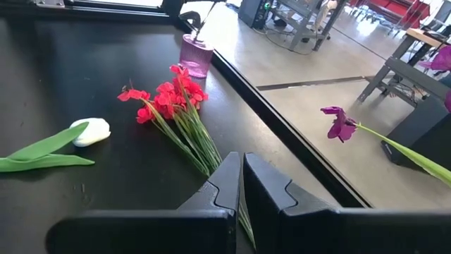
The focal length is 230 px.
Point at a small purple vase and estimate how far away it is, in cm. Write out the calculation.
Location: (196, 52)
Edge pixels: (180, 52), (210, 60)
Span in pixels = sqrt((210 - 180)**2 + (60 - 52)**2) = 31 px
Actual span ~ 6.5 cm
Depth = focal length * actual span / span in pixels = 230 * 6.5 / 31 = 48.2 cm
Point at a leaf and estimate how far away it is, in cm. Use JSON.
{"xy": [51, 144], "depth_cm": 25.2}
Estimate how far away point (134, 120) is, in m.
0.345
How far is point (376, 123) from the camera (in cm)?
230.0
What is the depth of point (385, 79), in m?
2.543
